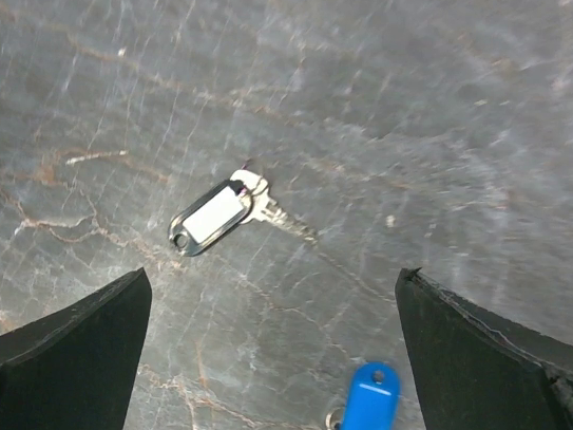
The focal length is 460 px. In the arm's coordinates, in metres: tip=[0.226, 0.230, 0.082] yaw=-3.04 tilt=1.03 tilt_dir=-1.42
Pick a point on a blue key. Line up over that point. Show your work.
Blue key: at (367, 400)
Going straight down, the gripper lands at: (287, 285)
Error right in the picture ≈ 0.037 m
Error up in the picture ≈ -0.053 m
Picture right, in the arm's axes = (cos(yaw), sin(yaw)) = (cos(-3.04), sin(-3.04)) = (-0.995, -0.101)
Picture up, in the arm's axes = (-sin(yaw), cos(yaw)) = (0.101, -0.995)
Move = error right · picture right + error up · picture up = 0.037 · (-0.995, -0.101) + (-0.053) · (0.101, -0.995) = (-0.042, 0.049) m
Target = tip + move = (0.226, 0.230) + (-0.042, 0.049) = (0.184, 0.279) m
Distance to move = √((-0.042)² + 0.049²) = 0.065 m
Lined up to begin with (within 0.02 m)? 0.065 ≥ 0.02, so no
